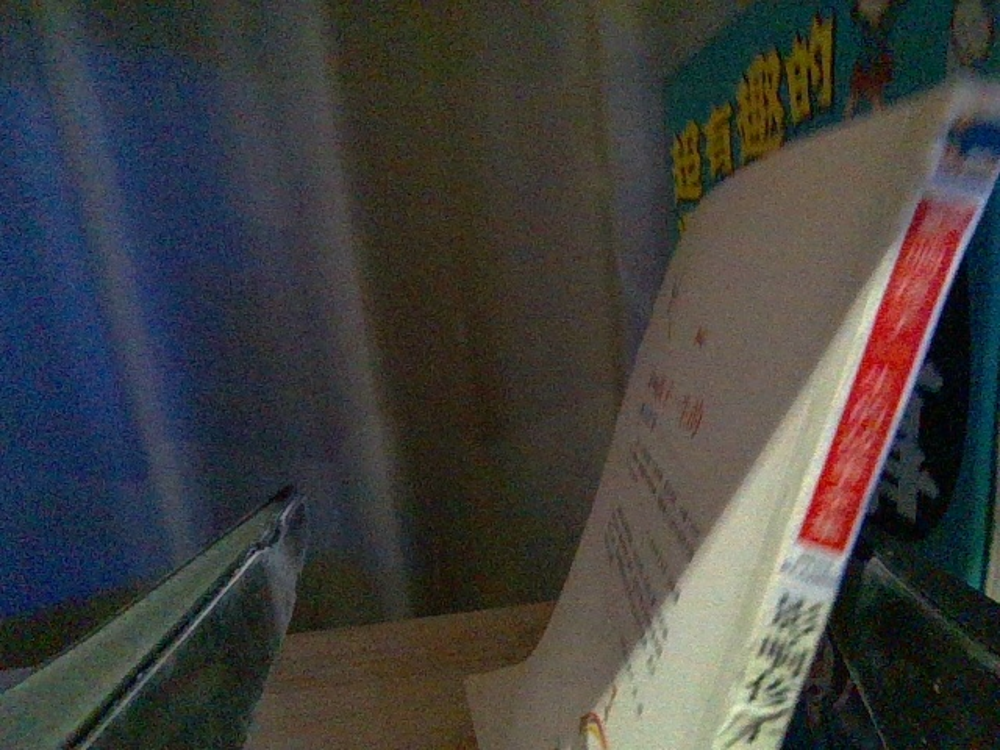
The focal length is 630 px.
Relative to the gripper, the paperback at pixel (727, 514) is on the right.
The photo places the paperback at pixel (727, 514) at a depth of 10.5 cm.
